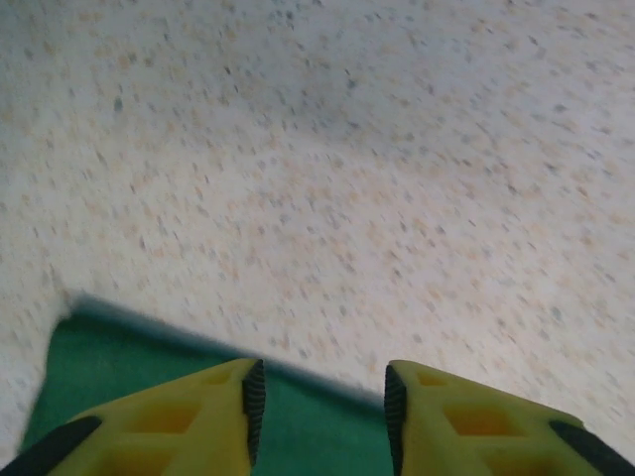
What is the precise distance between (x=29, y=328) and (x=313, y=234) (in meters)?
0.126

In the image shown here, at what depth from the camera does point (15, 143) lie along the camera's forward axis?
0.154 meters

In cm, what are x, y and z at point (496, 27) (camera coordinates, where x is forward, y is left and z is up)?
(16.1, -7.6, 8.9)

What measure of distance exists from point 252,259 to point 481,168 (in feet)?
0.350

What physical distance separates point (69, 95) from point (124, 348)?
10.6cm

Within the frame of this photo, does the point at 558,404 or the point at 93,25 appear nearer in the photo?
the point at 93,25

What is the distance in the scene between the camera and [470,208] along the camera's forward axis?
6.64 inches

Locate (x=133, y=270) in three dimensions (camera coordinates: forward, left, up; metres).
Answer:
(0.162, 0.077, -0.014)

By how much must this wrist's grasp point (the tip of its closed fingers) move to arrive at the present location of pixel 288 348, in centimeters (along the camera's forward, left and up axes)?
(7.7, 1.4, -1.5)

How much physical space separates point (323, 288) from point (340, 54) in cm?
9.8

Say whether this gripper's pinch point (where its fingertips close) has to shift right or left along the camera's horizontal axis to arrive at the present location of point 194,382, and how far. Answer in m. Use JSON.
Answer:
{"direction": "left", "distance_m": 0.026}

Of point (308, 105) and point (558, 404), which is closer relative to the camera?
point (308, 105)

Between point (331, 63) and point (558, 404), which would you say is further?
point (558, 404)

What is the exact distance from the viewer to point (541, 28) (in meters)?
0.163

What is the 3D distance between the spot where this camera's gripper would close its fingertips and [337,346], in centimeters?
8.0

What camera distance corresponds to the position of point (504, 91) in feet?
0.539

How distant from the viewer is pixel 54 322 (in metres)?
0.162

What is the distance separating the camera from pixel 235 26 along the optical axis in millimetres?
154

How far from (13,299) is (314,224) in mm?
130

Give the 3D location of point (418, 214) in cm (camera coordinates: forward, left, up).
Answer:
(16.7, -4.4, 1.0)

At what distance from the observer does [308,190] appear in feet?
0.535

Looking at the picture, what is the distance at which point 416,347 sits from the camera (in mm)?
173

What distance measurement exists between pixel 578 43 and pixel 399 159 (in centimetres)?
9.3

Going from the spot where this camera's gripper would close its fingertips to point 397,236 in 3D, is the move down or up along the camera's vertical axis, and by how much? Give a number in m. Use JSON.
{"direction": "up", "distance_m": 0.035}

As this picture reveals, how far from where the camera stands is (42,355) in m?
0.163
